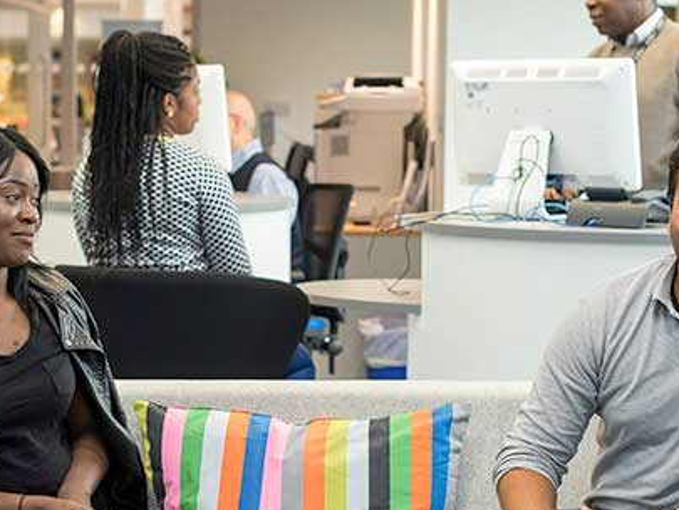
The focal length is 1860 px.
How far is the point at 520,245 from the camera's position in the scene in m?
4.54

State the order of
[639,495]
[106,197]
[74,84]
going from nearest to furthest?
[639,495]
[106,197]
[74,84]

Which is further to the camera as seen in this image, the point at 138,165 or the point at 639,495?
the point at 138,165

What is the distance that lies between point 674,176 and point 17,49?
46.6ft

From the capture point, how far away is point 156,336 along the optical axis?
3.99m

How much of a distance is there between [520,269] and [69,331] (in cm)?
161

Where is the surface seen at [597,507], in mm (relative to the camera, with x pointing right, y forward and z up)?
(439, 3154, -429)

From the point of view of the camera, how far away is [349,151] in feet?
32.8

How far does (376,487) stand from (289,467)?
0.17 meters

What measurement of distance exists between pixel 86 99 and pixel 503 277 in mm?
14035

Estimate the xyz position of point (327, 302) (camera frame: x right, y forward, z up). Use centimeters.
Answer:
(-3, 515, -13)

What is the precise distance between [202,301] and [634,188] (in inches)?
59.4

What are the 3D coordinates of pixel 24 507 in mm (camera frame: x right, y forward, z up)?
(-527, 3098, -421)

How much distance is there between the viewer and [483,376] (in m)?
4.64

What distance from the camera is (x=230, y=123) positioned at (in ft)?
26.9

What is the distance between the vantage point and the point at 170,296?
13.0 ft

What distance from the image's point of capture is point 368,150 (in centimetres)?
999

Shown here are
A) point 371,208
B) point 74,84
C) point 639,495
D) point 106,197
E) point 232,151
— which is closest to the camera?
point 639,495

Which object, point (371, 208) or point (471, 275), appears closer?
point (471, 275)

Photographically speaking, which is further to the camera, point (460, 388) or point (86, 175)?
point (86, 175)

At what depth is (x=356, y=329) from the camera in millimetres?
7171

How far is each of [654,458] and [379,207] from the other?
6.50 metres

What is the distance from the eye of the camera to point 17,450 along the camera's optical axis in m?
3.15
